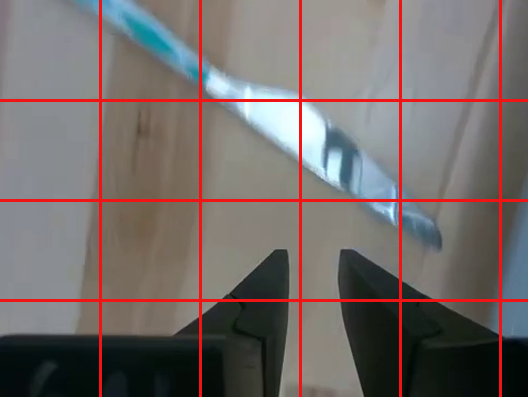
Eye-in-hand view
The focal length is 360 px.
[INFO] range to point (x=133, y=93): 12.8cm
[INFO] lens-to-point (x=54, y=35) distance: 12.4cm
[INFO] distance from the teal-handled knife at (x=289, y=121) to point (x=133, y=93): 5.6cm
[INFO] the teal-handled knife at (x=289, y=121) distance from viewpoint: 13.2cm
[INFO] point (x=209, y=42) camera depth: 12.6cm
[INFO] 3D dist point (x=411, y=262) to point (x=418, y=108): 6.1cm
